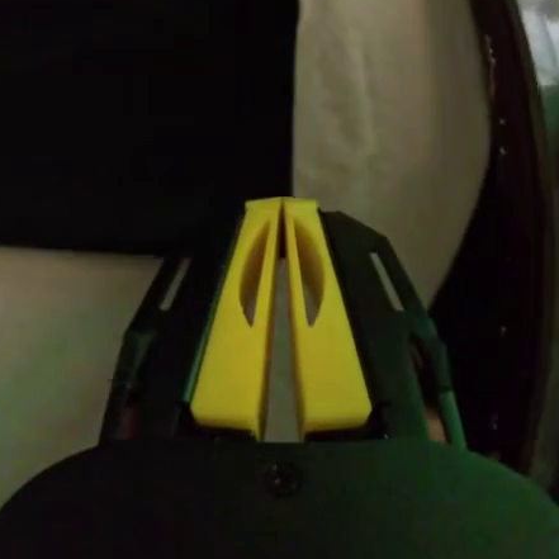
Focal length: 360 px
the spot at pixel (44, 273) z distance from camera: 18.7 centimetres.
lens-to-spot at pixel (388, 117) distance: 22.8 centimetres.
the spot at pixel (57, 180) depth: 18.1 centimetres.
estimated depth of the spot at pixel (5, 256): 18.1 centimetres.
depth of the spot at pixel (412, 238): 23.8 centimetres.
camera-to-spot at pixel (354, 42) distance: 21.9 centimetres.
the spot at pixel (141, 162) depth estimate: 19.1 centimetres.
